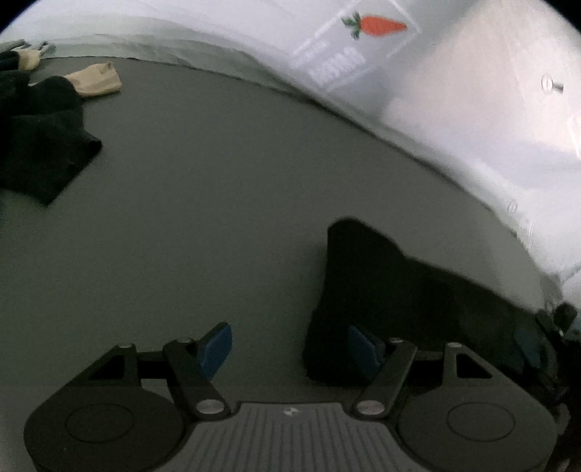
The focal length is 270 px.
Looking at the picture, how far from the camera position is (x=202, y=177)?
212 millimetres

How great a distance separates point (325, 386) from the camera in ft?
0.556

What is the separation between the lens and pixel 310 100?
0.323m

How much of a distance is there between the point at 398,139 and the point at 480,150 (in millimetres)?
147

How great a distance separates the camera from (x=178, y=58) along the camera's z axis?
0.872ft

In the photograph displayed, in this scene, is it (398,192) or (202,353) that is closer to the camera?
(202,353)

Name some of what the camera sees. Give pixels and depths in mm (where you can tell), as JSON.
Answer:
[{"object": "table", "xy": [217, 200], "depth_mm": 208}, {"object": "dark garment", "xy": [381, 283]}]

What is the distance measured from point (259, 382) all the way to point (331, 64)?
351 millimetres

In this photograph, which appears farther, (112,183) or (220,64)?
(220,64)

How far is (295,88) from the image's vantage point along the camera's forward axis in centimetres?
30.9

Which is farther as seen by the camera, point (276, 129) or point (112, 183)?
point (276, 129)

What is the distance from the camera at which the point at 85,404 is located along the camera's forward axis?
4.9 centimetres

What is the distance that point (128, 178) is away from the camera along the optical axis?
0.609 ft

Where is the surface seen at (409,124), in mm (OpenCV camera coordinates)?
(180, -201, 325)

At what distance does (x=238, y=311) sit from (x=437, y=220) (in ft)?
0.950

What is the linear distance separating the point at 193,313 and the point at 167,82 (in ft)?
0.915

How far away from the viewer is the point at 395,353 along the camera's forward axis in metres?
0.086

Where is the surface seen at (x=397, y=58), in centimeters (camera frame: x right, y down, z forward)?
(13.5, -24.9, 23.7)
